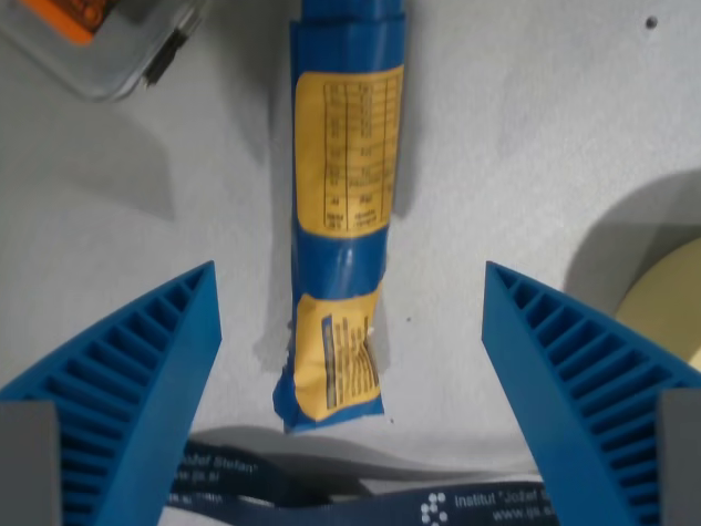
Please estimate how far the surface at (x=319, y=338) lies from the surface at (x=550, y=155).
Answer:
10.2 cm
distance from camera to the surface at (x=91, y=134)?
Answer:
22.7 cm
What is the true 3D distance from the surface at (x=91, y=134) to the surface at (x=245, y=123)?
Answer:
5.1 cm
Can you tell how far the surface at (x=445, y=450) is from the camera?
Answer:
28.0 cm
